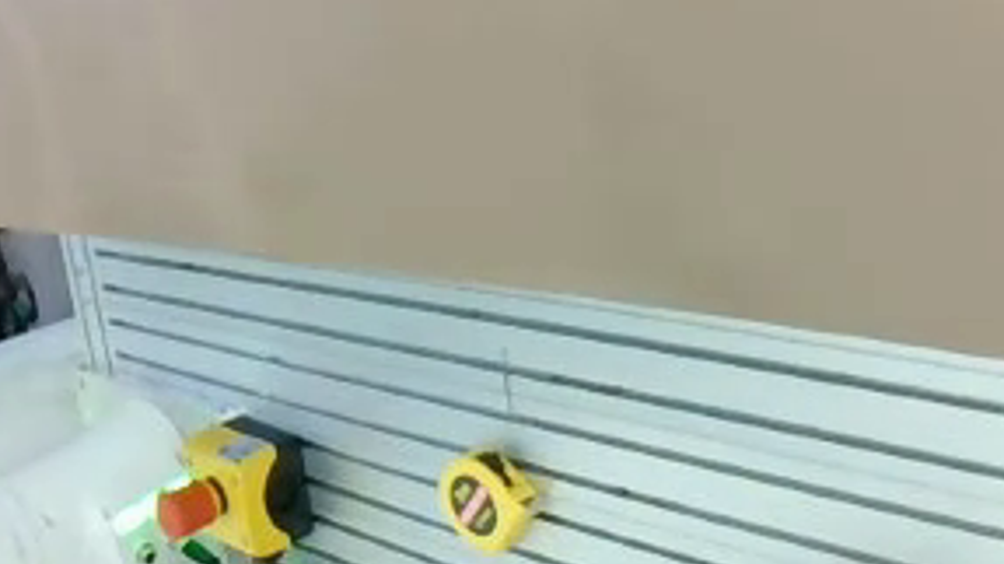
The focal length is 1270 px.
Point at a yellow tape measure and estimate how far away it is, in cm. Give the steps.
Position in the image: (491, 499)
Edges: (452, 465), (521, 534)
Size in pixels = √((521 - 452)² + (534 - 465)²) = 98 px
Real size ≈ 5.9 cm
Distance = focal length · real size / size in pixels = 1270 · 5.9 / 98 = 76.5 cm
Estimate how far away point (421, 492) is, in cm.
82.8
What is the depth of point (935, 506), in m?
0.562
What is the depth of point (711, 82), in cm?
40.9
